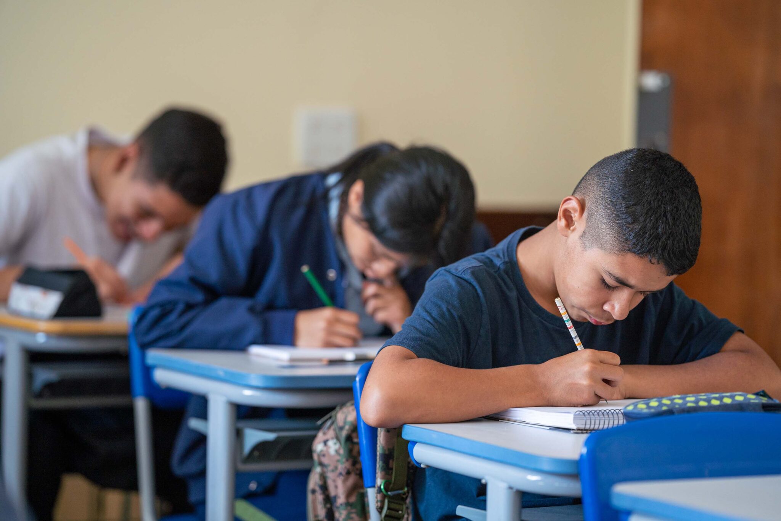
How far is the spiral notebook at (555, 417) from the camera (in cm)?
241.1
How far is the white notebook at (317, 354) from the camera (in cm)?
296.1
